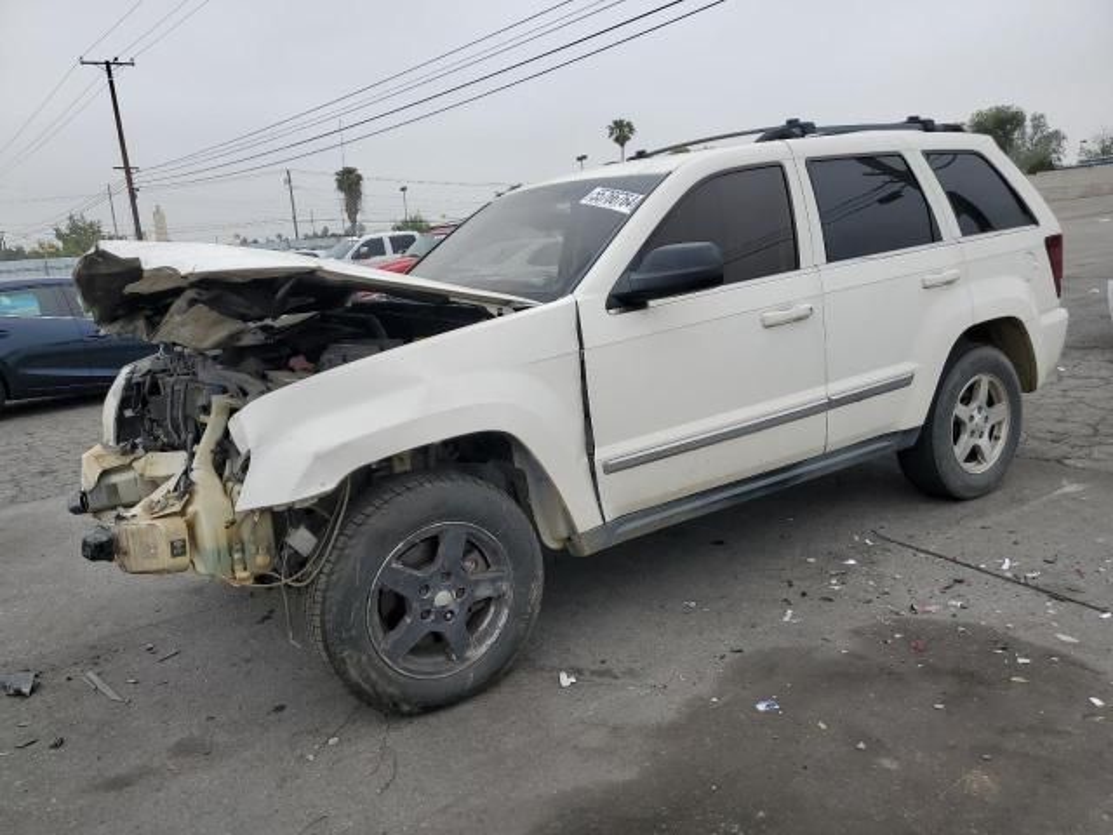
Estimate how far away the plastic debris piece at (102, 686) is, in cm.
371.4
